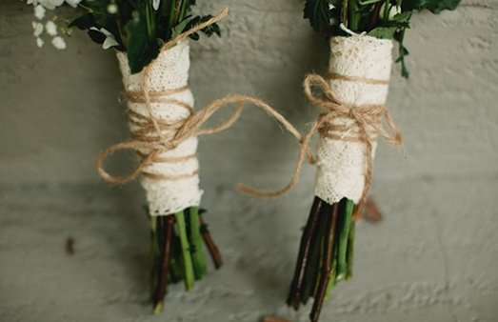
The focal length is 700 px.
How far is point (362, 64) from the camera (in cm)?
38.9
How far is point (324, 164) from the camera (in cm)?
41.3
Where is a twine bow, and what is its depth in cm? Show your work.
Location: (359, 120)
Endpoints: (311, 74), (372, 168)
Apparent span = √((372 - 311)² + (168 - 74)²) = 112 px
True span ≈ 6.3 cm
Distance = focal length · true span / apparent span = 700 · 6.3 / 112 = 39.4 cm
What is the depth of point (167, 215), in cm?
42.0
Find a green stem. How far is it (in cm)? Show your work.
Location: (344, 239)
Endpoints: (339, 279), (348, 199)
Apparent span = √((348 - 339)² + (279 - 199)²) = 81 px
True span ≈ 4.8 cm
Distance = focal length · true span / apparent span = 700 · 4.8 / 81 = 41.5 cm
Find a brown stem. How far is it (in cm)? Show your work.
Location: (304, 254)
Endpoints: (292, 307), (317, 197)
Apparent span = √((317 - 292)² + (307 - 197)²) = 113 px
True span ≈ 6.8 cm
Distance = focal length · true span / apparent span = 700 · 6.8 / 113 = 42.1 cm
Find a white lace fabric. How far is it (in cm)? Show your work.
Location: (167, 111)
Endpoints: (161, 52), (174, 211)
Apparent span = √((174 - 161)² + (211 - 52)²) = 160 px
True span ≈ 9.1 cm
Distance = focal length · true span / apparent span = 700 · 9.1 / 160 = 39.8 cm
